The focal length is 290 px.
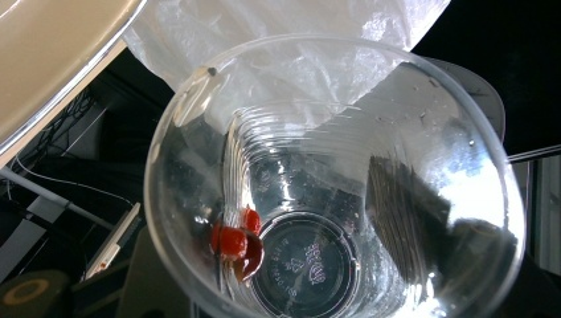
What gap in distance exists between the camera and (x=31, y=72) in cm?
9.6

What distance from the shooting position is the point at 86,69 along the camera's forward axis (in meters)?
0.110

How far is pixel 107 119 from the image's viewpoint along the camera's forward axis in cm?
206.3

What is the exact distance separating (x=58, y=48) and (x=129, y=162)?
2.162 meters

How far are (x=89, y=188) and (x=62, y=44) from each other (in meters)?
1.860

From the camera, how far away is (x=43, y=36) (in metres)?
0.097

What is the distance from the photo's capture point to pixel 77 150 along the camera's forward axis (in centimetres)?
192.2

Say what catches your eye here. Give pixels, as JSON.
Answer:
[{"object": "clear cup", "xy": [331, 192]}]

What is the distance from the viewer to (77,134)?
1.822 m

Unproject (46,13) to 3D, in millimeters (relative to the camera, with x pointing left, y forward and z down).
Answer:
(78, 95, -48)

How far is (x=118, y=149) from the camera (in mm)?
2100

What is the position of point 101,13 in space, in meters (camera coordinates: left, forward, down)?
(0.068, 0.109, -0.055)

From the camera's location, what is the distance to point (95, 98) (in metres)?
1.796

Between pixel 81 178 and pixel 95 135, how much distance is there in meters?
0.364

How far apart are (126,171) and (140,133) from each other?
1.166ft
